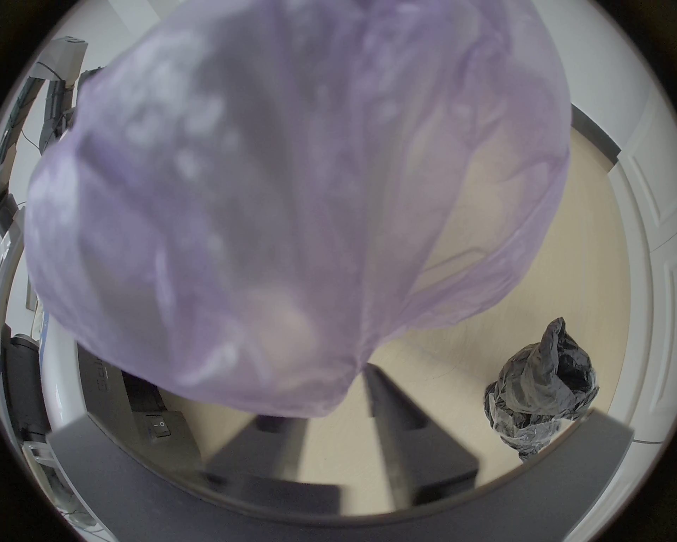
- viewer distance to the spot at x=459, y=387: 19.5 cm
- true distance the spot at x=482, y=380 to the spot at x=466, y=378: 2.8 cm
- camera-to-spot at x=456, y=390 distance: 19.5 cm
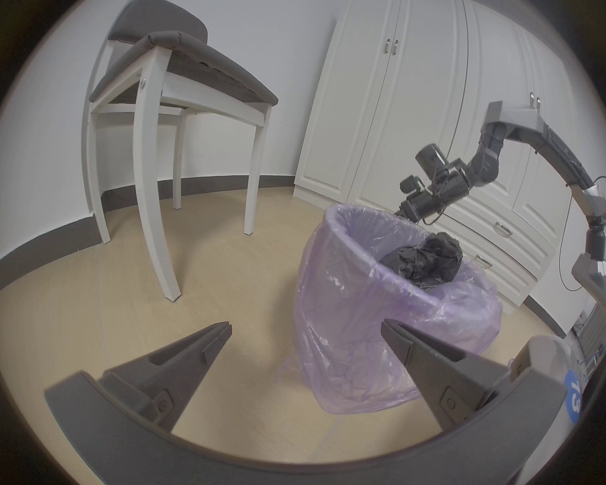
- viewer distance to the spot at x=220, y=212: 65.2 cm
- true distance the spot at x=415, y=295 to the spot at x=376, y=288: 2.6 cm
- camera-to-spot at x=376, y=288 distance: 10.3 cm
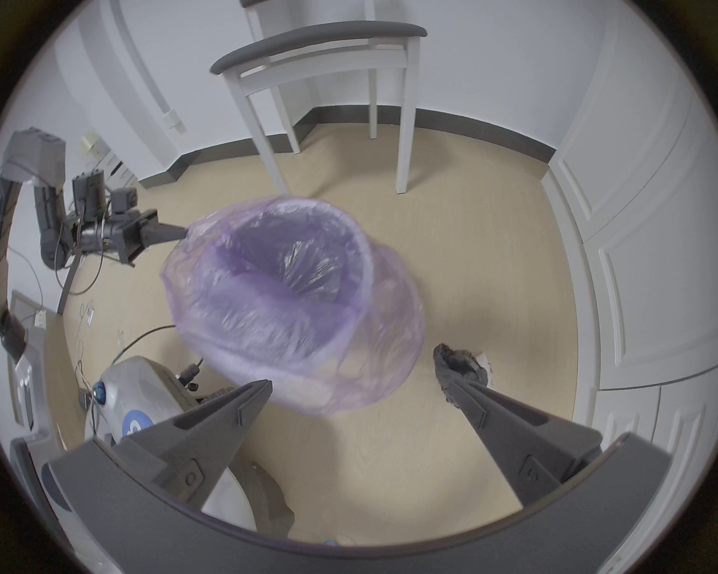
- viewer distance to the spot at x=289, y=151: 69.5 cm
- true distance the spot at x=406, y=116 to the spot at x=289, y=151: 57.6 cm
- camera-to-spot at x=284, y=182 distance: 44.9 cm
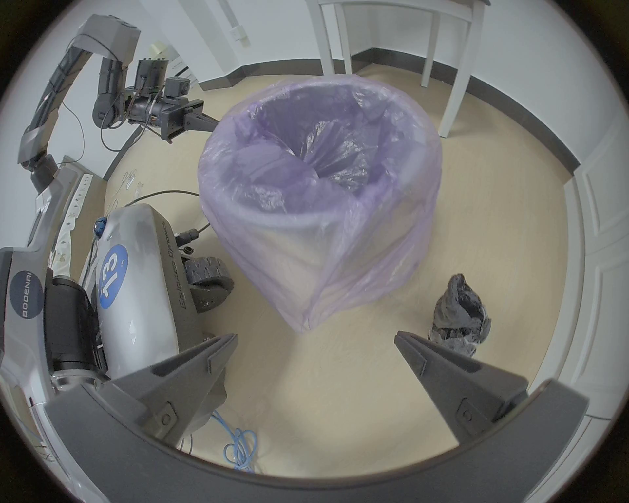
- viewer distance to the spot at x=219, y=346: 7.0 cm
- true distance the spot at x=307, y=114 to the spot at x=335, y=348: 40.4 cm
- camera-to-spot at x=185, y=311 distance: 18.0 cm
